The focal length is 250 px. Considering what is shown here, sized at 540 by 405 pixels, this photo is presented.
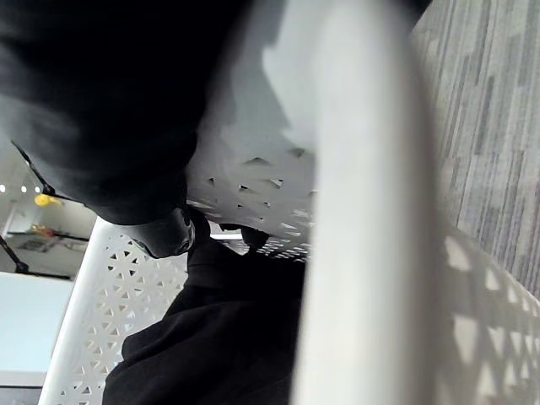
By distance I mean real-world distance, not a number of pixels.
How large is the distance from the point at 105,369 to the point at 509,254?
26.23 inches

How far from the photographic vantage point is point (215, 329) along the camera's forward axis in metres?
0.118

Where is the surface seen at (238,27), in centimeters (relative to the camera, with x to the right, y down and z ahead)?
(-0.4, -3.1, 4.3)

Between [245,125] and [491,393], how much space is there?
0.348 feet

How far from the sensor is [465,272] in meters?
0.070

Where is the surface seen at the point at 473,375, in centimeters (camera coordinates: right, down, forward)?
(6.0, 4.7, 7.1)

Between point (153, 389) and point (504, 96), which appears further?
point (504, 96)

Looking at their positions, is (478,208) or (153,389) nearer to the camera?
(153,389)

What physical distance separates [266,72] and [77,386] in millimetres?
254

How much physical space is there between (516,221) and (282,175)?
0.645m

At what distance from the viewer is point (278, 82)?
1.95 inches

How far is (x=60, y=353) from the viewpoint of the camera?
0.630ft

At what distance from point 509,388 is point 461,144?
27.59 inches

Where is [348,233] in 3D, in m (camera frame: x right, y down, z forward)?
(0.018, 0.005, 0.053)

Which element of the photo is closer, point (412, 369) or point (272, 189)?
point (412, 369)

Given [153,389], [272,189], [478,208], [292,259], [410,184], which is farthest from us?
[478,208]

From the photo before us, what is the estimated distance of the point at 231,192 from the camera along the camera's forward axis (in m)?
0.084

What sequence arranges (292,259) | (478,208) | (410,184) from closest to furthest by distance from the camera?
(410,184)
(292,259)
(478,208)

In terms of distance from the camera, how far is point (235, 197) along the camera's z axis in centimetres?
8.7

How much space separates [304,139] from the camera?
0.182 ft

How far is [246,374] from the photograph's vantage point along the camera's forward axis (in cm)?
10.8

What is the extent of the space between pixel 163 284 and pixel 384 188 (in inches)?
8.59

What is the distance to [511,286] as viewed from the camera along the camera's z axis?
85 millimetres
